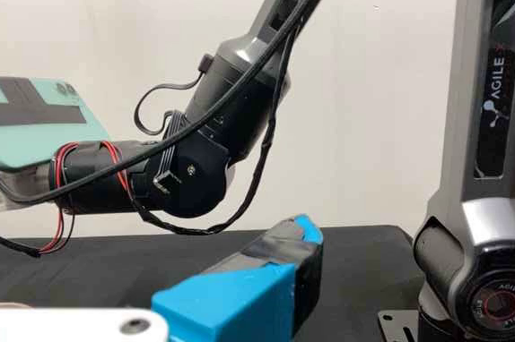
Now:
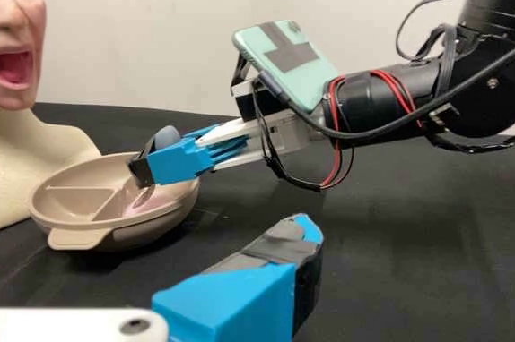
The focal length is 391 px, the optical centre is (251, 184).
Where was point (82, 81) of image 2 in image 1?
out of view
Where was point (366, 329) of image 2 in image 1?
out of view
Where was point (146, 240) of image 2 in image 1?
out of view
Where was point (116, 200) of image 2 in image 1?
out of view
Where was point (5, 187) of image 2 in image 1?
out of view
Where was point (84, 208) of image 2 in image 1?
out of view
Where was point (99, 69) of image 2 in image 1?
out of view
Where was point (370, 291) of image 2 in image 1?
out of view
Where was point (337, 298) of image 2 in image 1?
out of view
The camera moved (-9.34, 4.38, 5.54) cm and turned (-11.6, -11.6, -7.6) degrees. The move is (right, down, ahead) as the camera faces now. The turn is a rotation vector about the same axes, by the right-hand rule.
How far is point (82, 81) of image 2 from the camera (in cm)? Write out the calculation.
Same point in image 1: out of view, so can't triangulate
Depth by eye ≈ 85.2 cm
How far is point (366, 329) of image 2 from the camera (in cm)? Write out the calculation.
Same point in image 1: out of view, so can't triangulate
Depth by eye ≈ 30.2 cm
